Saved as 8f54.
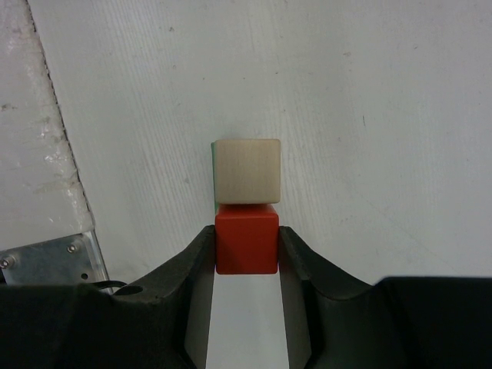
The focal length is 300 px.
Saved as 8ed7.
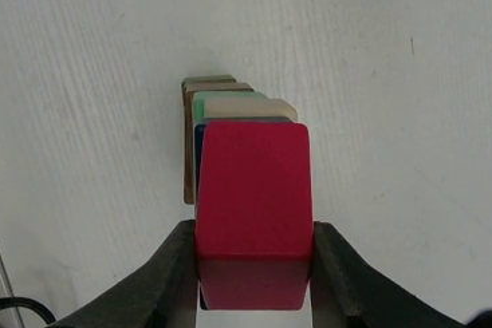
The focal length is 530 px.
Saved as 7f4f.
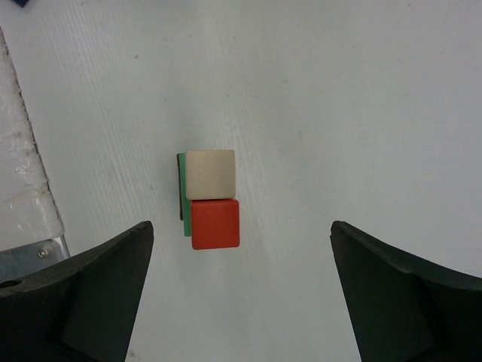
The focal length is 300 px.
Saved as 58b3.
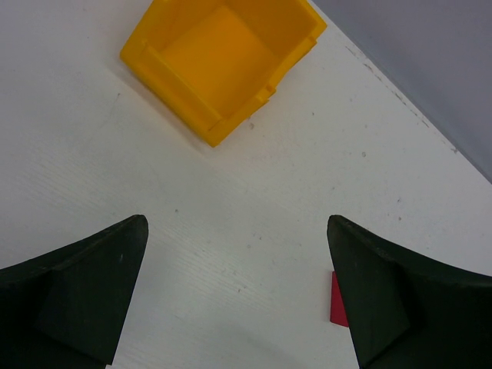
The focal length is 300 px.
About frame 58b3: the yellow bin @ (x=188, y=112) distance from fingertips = 171 mm
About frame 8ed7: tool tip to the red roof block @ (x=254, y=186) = 14 mm
